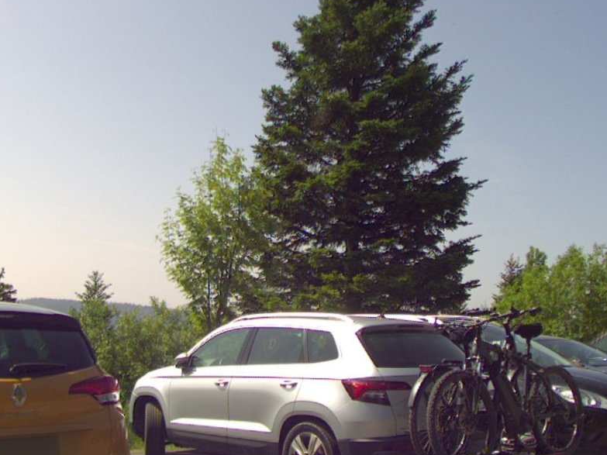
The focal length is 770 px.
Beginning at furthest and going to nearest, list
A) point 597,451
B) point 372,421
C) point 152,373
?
point 152,373, point 597,451, point 372,421

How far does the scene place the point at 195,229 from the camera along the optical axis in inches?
483

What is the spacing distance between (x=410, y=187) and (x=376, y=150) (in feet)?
3.84

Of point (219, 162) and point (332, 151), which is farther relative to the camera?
point (332, 151)

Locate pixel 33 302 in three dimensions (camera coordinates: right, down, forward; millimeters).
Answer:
(-1807, 475, 4965)

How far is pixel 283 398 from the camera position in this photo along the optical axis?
22.4 ft

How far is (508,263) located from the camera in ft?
147

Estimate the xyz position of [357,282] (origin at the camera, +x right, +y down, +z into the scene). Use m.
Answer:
(1.10, 1.11, 16.33)

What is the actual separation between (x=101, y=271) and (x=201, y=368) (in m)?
24.5

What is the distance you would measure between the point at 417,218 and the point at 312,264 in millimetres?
2598

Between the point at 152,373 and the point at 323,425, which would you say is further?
the point at 152,373

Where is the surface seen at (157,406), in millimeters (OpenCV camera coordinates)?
(-1613, 1911, 8334)

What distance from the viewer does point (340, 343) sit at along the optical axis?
6.64 m

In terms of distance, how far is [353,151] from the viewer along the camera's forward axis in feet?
57.1

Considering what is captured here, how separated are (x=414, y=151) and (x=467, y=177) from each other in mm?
1672

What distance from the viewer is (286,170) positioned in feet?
56.5

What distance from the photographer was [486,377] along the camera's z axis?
19.6 ft

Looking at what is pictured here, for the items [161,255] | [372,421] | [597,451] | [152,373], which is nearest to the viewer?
[372,421]

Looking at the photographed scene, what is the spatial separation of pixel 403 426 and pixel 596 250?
34242 millimetres

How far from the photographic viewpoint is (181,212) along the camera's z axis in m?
12.1

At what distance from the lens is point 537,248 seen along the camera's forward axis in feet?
204

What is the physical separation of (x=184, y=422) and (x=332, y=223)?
10325 mm

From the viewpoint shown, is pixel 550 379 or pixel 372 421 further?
pixel 550 379
